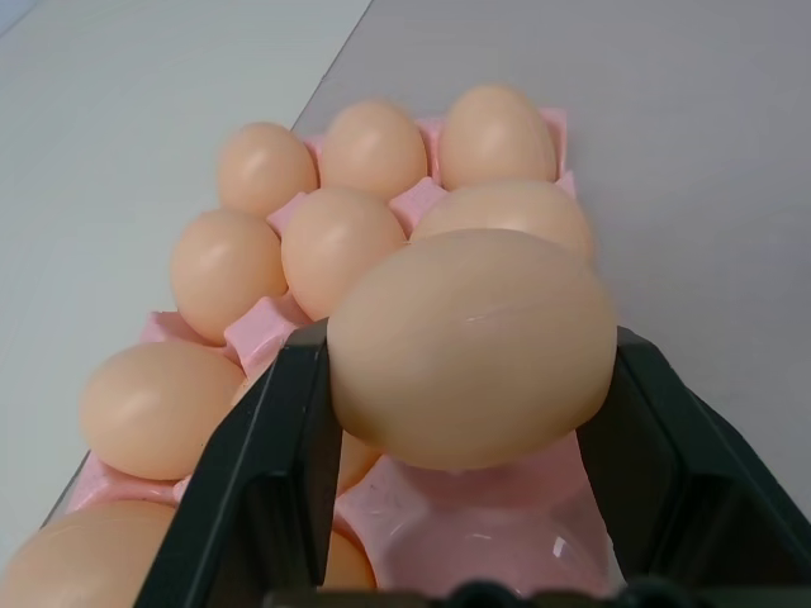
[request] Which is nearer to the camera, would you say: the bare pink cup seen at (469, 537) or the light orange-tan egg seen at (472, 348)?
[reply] The light orange-tan egg
